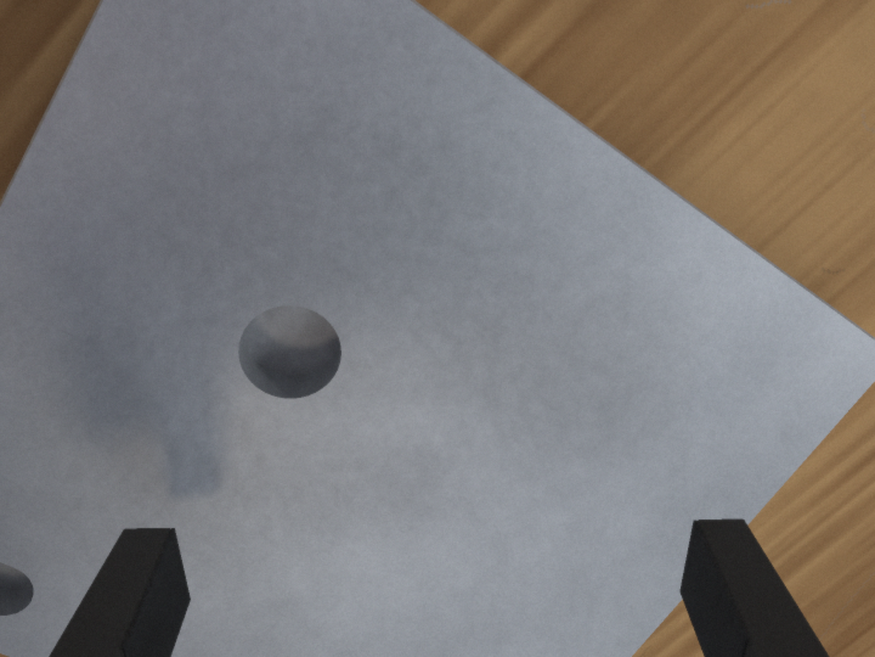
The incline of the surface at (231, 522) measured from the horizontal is 0 deg.
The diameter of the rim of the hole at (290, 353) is 2cm.
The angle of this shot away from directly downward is 23 deg.
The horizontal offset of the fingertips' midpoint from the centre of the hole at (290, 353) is 4cm.
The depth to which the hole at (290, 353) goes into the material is 1cm.
